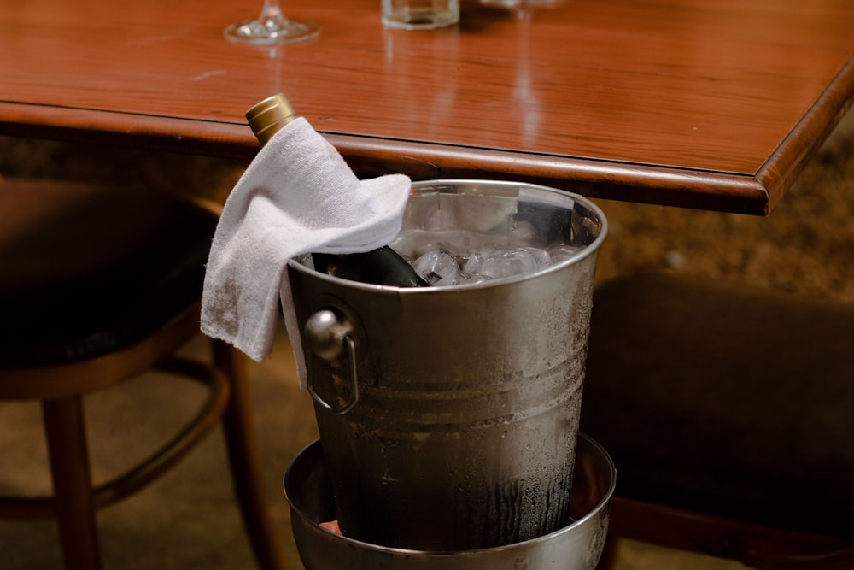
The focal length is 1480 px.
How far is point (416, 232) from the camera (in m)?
1.01
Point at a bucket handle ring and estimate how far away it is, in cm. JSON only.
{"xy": [331, 349], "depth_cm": 90.0}
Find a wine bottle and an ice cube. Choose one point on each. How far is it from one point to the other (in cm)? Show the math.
Wine bottle: pixel (335, 262), depth ~ 99.2 cm
Ice cube: pixel (507, 263), depth ~ 97.9 cm
Offset in the image plane ~ 11.5 cm
Depth offset = 99.2 - 97.9 = 1.3 cm
Straight-line distance = sqrt(offset in the image plane**2 + depth offset**2) = sqrt(11.5**2 + 1.3**2) = 11.6 cm
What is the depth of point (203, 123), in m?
1.10
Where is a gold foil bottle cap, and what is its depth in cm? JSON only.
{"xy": [270, 116], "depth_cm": 96.7}
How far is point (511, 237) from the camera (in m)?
1.01
